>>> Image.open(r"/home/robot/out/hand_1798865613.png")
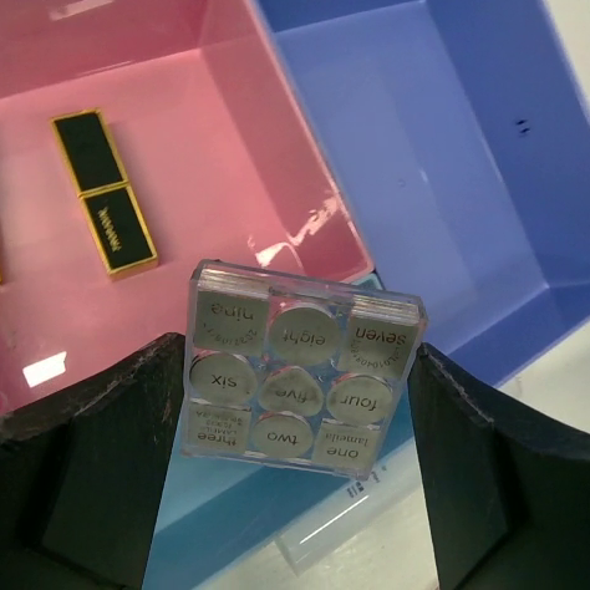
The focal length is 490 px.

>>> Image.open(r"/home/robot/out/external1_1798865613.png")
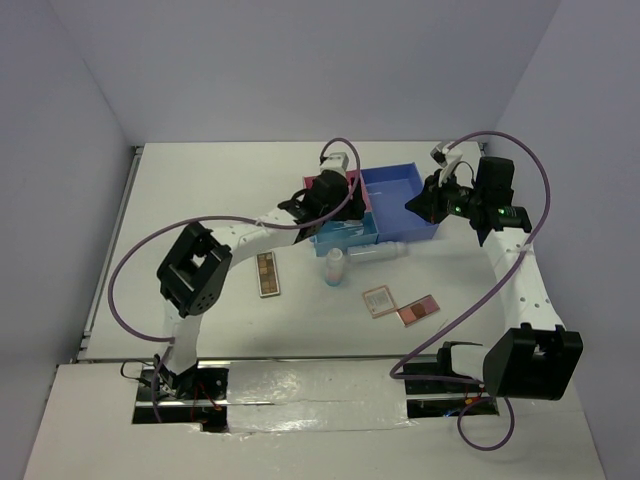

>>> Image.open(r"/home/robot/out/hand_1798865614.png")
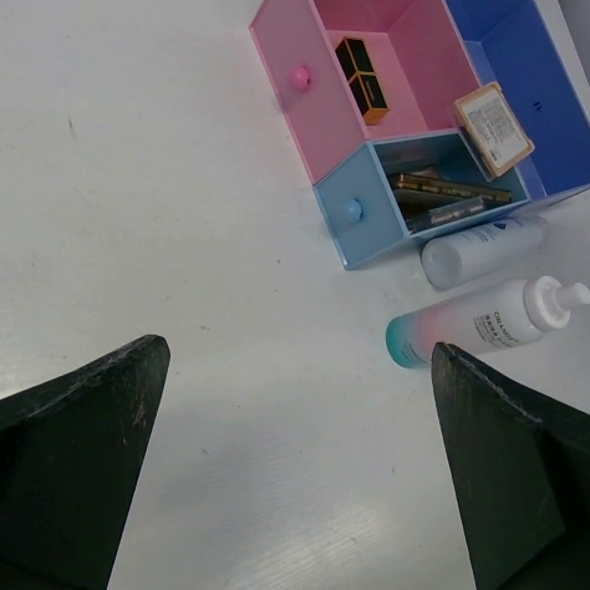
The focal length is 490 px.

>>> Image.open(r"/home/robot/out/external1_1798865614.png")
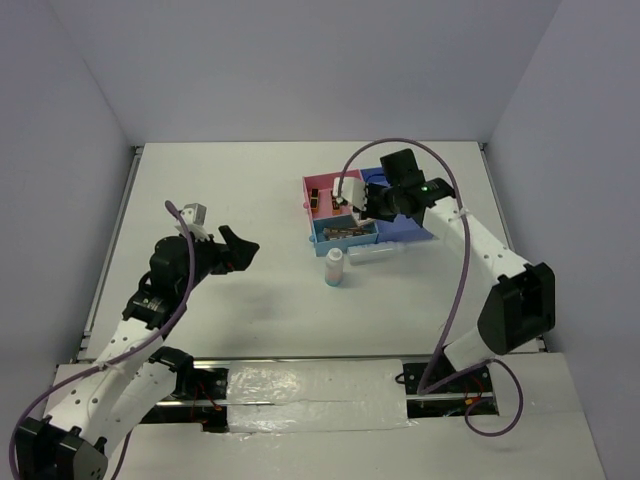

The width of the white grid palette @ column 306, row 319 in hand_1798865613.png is 6.3 cm.
